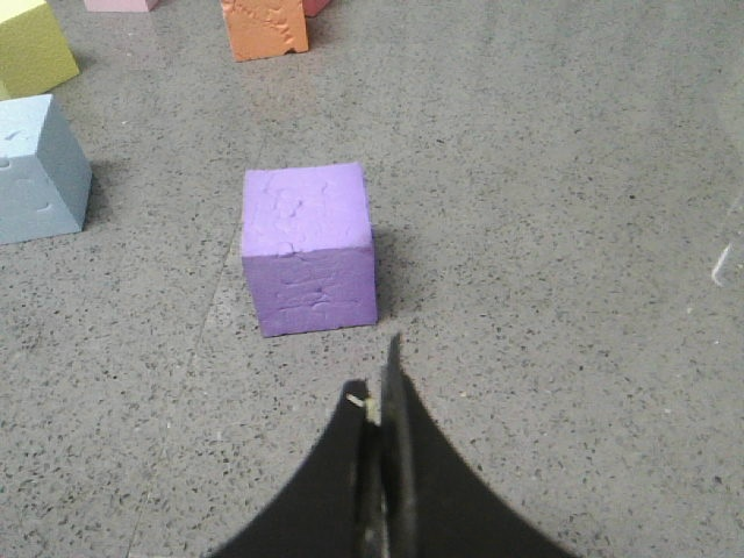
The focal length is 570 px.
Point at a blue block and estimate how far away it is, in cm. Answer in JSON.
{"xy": [44, 169], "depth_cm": 31.5}
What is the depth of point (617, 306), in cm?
29.4
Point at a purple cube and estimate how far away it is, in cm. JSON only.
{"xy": [308, 250], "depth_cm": 24.9}
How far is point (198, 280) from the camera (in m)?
0.318
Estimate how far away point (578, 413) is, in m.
0.255
